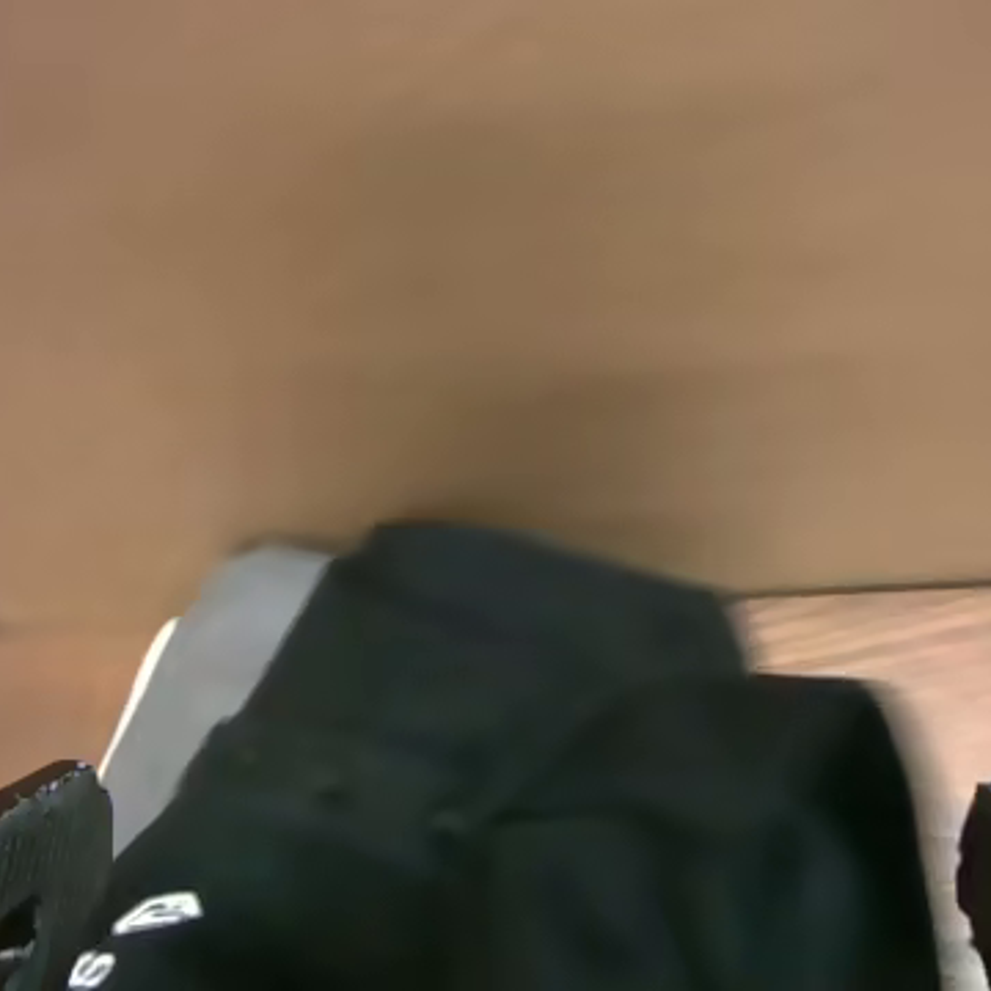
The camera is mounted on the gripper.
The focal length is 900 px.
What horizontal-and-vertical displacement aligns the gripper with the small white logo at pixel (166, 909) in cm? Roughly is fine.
left by 12; down by 16
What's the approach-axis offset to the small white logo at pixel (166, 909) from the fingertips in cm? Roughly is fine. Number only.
12
